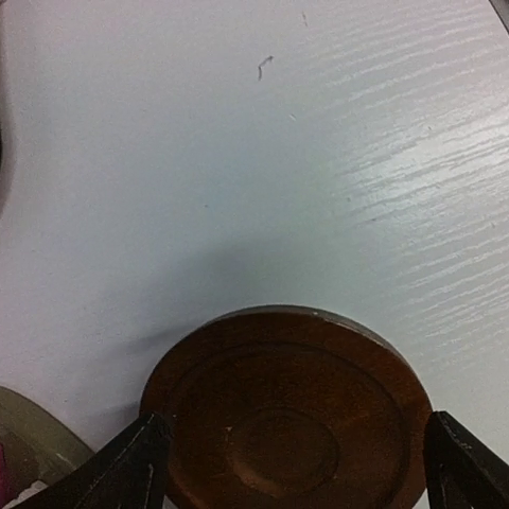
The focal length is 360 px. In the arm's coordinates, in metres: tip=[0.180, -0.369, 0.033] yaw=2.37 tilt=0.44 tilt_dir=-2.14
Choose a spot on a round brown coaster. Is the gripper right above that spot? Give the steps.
Round brown coaster: pixel (298, 410)
Spot straight below the gripper: (302, 407)
Gap right in the picture ≈ -0.001 m
Gap up in the picture ≈ -0.001 m
Picture right, in the arm's axes = (cos(yaw), sin(yaw)) = (cos(2.37), sin(2.37)) = (-0.717, 0.697)
Picture up, in the arm's axes = (-sin(yaw), cos(yaw)) = (-0.697, -0.717)
Move = gap right × picture right + gap up × picture up = -0.001 × (-0.717, 0.697) + (-0.001) × (-0.697, -0.717) = (0.001, 0.000) m
Target = tip + move = (0.180, -0.369) + (0.001, 0.000) = (0.181, -0.369) m
Distance to move = √(0.001² + 0.000²) = 0.001 m
Lined up (within 0.02 m)? 0.001 < 0.02, so yes
